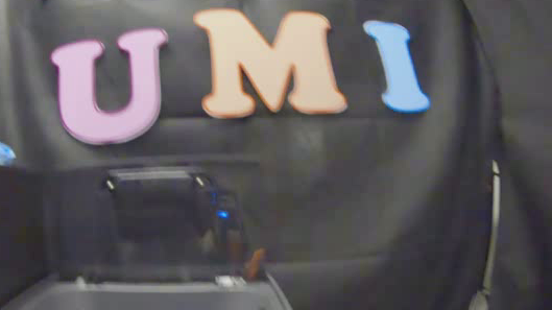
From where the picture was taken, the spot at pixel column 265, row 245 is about 71 centimetres away.
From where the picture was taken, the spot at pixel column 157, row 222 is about 67 centimetres away.
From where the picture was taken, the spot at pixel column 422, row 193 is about 80 centimetres away.
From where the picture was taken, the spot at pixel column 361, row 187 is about 77 centimetres away.
